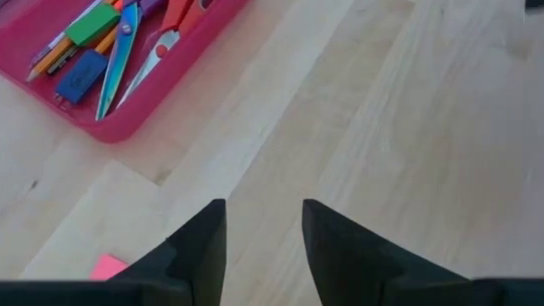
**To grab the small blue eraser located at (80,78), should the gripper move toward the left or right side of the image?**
left

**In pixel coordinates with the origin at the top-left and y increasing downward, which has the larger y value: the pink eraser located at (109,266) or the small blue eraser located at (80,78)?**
the pink eraser

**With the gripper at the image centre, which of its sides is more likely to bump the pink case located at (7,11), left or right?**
left

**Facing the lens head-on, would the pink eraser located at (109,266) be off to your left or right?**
right

